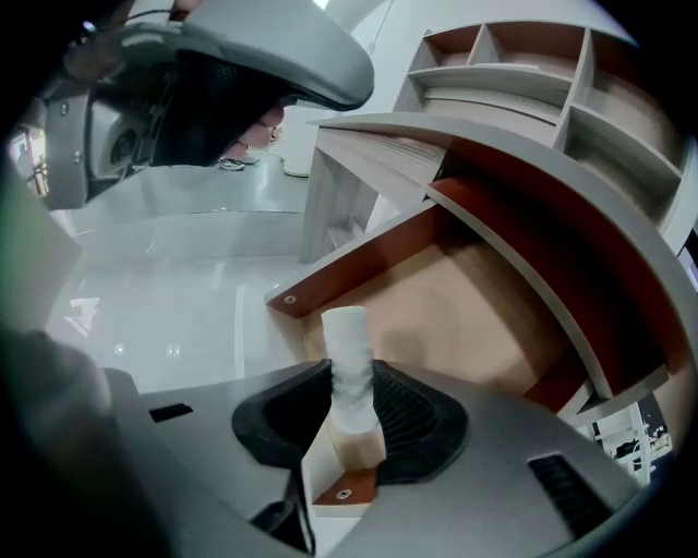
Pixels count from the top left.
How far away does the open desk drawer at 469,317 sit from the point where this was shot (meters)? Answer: The camera is 0.127 m from the open desk drawer at 469,317.
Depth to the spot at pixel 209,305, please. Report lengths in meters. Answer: Estimated at 0.591 m.
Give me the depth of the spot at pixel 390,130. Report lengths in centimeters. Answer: I'd estimate 15.3 cm.
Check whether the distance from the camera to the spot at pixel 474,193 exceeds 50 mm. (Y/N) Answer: Y
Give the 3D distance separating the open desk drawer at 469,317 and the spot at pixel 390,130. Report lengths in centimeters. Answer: They're about 22.2 cm apart.
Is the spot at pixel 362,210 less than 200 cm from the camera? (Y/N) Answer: Y
